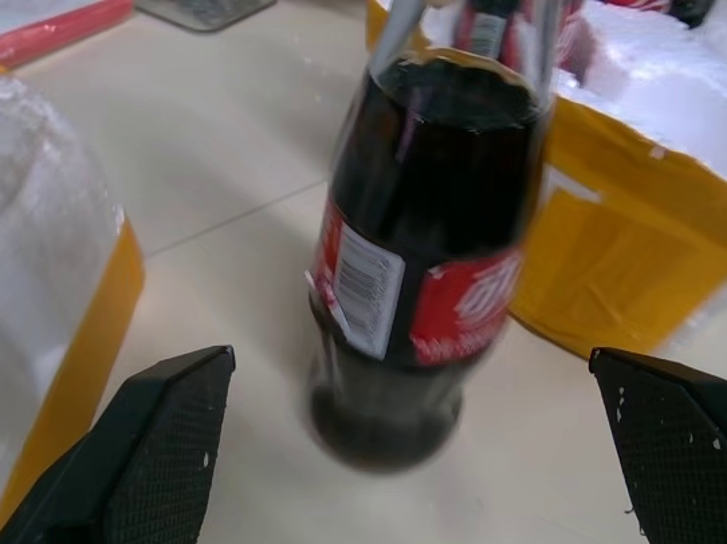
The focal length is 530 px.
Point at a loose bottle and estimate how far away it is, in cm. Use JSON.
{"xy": [432, 200], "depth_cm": 11.7}
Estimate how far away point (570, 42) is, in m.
0.220
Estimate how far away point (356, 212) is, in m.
0.127
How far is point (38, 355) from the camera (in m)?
0.153
